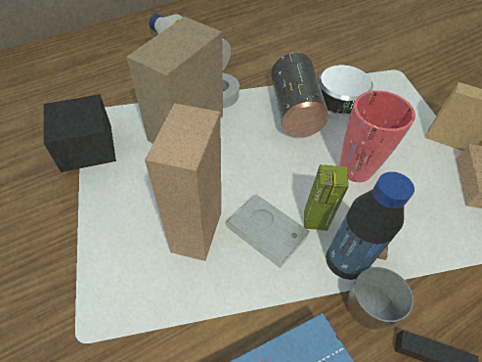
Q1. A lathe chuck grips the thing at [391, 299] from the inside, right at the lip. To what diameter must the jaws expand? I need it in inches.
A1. 2.2in

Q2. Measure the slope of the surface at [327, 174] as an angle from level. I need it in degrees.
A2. 0°

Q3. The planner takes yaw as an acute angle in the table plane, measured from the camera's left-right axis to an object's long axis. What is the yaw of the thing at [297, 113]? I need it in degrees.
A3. 85°

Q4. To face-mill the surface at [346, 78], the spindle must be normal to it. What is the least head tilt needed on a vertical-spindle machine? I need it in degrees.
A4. 0°

